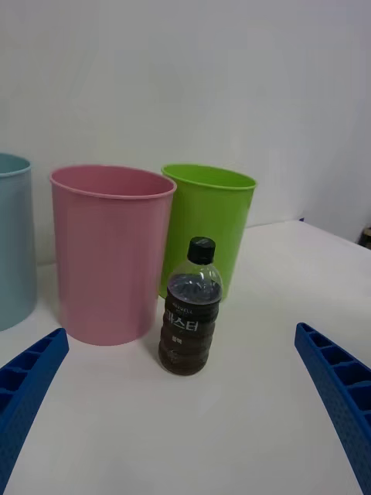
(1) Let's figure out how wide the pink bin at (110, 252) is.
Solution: My estimate is 14.2 cm.
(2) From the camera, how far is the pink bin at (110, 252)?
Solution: Roughly 36.4 cm.
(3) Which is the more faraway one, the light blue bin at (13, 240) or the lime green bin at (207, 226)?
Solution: The farther one is the lime green bin.
